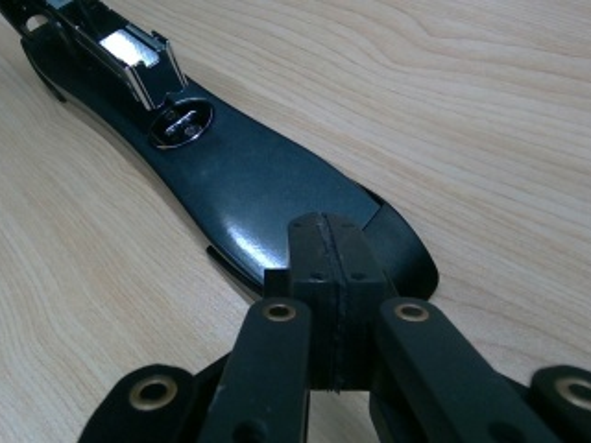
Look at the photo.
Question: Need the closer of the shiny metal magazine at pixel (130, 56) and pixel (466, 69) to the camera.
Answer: The shiny metal magazine at pixel (130, 56) is closer to the camera.

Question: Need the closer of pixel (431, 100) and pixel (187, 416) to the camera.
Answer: Pixel (187, 416) is closer to the camera.

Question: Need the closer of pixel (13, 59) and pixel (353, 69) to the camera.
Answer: Pixel (353, 69) is closer to the camera.

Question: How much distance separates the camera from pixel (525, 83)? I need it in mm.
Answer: Roughly 163 millimeters from the viewpoint.

